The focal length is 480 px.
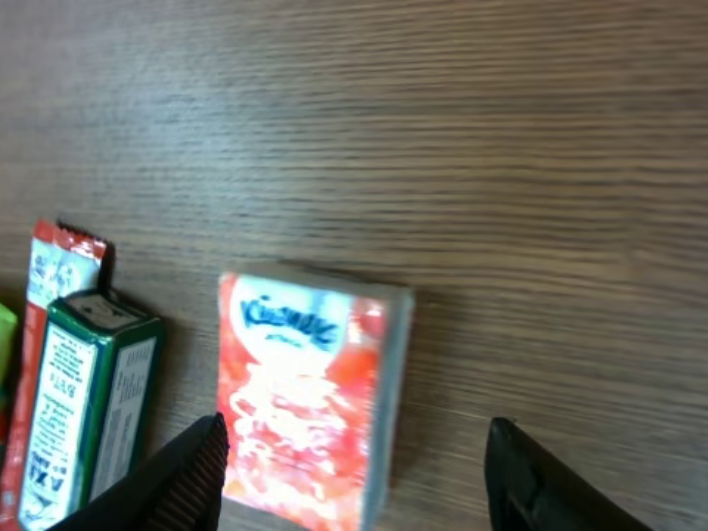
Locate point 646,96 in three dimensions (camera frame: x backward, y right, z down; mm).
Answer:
(-123, 76, -44)

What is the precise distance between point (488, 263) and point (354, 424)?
0.197ft

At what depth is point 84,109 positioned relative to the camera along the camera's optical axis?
7.22 inches

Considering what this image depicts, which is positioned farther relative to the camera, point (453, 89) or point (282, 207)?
point (282, 207)

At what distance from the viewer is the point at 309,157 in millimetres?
155

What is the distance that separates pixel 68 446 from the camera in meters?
0.17

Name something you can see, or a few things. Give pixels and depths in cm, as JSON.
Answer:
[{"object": "tissue pack", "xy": [313, 390], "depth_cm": 13.1}]

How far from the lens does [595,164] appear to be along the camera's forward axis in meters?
0.13

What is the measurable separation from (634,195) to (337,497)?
0.12 m

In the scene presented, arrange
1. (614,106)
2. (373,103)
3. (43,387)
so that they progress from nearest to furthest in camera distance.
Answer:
(614,106) < (373,103) < (43,387)

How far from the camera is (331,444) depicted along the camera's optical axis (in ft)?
0.43

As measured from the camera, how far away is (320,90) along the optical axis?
0.15m

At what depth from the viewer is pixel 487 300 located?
0.467ft

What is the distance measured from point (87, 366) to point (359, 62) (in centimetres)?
13.4

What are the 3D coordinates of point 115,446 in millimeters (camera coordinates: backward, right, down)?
(-178, -89, 68)

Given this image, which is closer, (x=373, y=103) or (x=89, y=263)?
(x=373, y=103)

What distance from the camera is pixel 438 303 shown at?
0.483 feet
